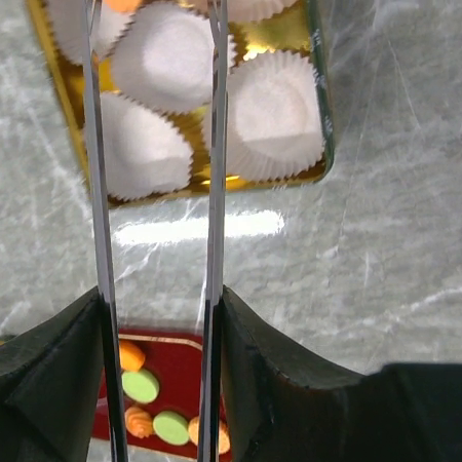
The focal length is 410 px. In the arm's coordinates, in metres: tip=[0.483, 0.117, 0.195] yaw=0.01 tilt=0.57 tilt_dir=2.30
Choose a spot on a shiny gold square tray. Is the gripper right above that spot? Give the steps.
Shiny gold square tray: at (293, 30)
Going straight down, the gripper lands at: (252, 186)
Gap right in the picture ≈ 0.014 m
Gap up in the picture ≈ 0.091 m
Picture right, in the arm's axes = (cos(yaw), sin(yaw)) = (cos(0.01), sin(0.01)) = (1.000, 0.010)
Picture up, in the arm's axes = (-sin(yaw), cos(yaw)) = (-0.010, 1.000)
Move = gap right × picture right + gap up × picture up = 0.014 × (1.000, 0.010) + 0.091 × (-0.010, 1.000) = (0.013, 0.091) m
New position = tip + move = (0.483, 0.117) + (0.013, 0.091) = (0.496, 0.208) m
Length of the move = √(0.013² + 0.091²) = 0.092 m
Lined up (within 0.02 m)? 0.092 ≥ 0.02, so no
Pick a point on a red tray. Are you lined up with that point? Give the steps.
Red tray: at (174, 354)
Going straight down, the gripper lands at: (252, 186)
Gap right in the picture ≈ -0.074 m
Gap up in the picture ≈ -0.197 m
Picture right, in the arm's axes = (cos(yaw), sin(yaw)) = (cos(0.01), sin(0.01)) = (1.000, 0.010)
Picture up, in the arm's axes = (-sin(yaw), cos(yaw)) = (-0.010, 1.000)
Move = gap right × picture right + gap up × picture up = -0.074 × (1.000, 0.010) + (-0.197) × (-0.010, 1.000) = (-0.072, -0.198) m
New position = tip + move = (0.483, 0.117) + (-0.072, -0.198) = (0.411, -0.081) m
Length of the move = √((-0.072)² + (-0.198)²) = 0.211 m
Lined up (within 0.02 m)? 0.211 ≥ 0.02, so no
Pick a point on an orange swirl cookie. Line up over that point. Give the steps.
Orange swirl cookie: at (138, 420)
Going straight down, the gripper lands at: (252, 186)
Gap right in the picture ≈ -0.117 m
Gap up in the picture ≈ -0.306 m
Picture right, in the arm's axes = (cos(yaw), sin(yaw)) = (cos(0.01), sin(0.01)) = (1.000, 0.010)
Picture up, in the arm's axes = (-sin(yaw), cos(yaw)) = (-0.010, 1.000)
Move = gap right × picture right + gap up × picture up = -0.117 × (1.000, 0.010) + (-0.306) × (-0.010, 1.000) = (-0.114, -0.307) m
New position = tip + move = (0.483, 0.117) + (-0.114, -0.307) = (0.369, -0.190) m
Length of the move = √((-0.114)² + (-0.307)²) = 0.327 m
Lined up before the move (within 0.02 m)? 0.327 ≥ 0.02, so no
